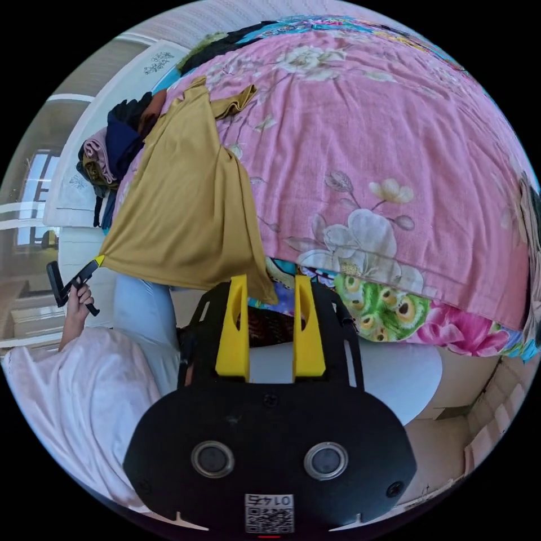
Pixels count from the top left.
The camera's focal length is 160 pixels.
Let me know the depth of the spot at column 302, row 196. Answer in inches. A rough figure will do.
6 in
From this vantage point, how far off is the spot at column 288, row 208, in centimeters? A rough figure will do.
15 cm
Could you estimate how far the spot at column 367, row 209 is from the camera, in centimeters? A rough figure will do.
12 cm
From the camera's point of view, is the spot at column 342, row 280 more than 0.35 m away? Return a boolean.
false
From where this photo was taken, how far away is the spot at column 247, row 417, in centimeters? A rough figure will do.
4 cm
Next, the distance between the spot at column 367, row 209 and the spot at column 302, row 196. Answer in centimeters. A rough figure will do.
6 cm
